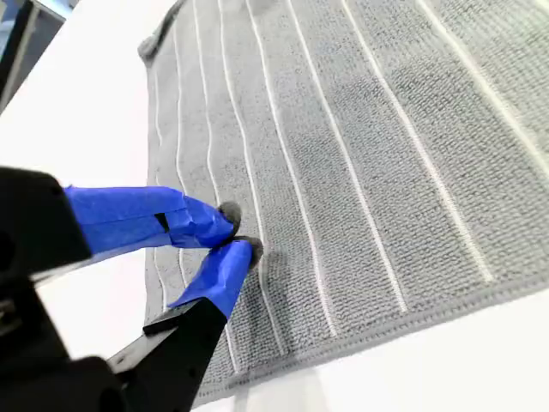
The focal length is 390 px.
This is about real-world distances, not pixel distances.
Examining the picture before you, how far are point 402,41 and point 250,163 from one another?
0.08 m

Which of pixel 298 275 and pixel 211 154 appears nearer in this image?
pixel 298 275

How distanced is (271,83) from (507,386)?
15.7 centimetres

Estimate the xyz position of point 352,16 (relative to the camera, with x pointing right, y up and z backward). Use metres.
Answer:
(0.033, 0.084, -0.173)

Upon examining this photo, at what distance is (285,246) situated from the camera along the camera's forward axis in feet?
0.51

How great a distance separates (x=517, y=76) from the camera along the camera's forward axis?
12.0 cm

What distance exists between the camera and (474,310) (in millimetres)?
107

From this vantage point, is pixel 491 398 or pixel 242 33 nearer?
pixel 491 398

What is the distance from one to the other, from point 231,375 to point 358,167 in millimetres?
95

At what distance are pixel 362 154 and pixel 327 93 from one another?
0.04 m

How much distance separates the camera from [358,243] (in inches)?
5.31

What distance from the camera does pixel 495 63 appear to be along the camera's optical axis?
12.5 cm

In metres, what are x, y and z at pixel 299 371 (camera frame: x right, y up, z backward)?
(0.008, -0.057, -0.135)

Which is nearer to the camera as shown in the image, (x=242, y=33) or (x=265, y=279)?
(x=265, y=279)

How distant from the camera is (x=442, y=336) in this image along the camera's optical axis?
11.1 cm

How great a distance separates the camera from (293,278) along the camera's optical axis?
0.481ft

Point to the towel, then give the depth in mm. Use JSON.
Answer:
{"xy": [360, 172], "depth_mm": 143}

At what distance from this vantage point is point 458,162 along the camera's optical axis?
122mm
